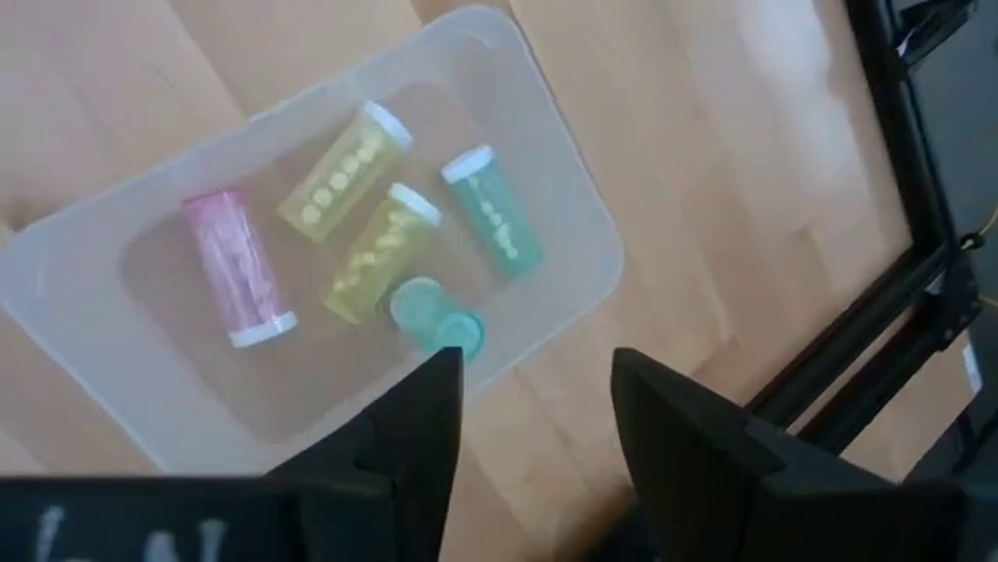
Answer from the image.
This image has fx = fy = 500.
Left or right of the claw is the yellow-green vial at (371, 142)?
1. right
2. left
2. left
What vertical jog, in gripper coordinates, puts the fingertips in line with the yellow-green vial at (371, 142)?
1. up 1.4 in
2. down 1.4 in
1. up 1.4 in
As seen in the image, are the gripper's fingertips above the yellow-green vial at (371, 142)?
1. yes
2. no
2. no
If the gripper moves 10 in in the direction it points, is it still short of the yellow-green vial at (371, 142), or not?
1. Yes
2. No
2. No
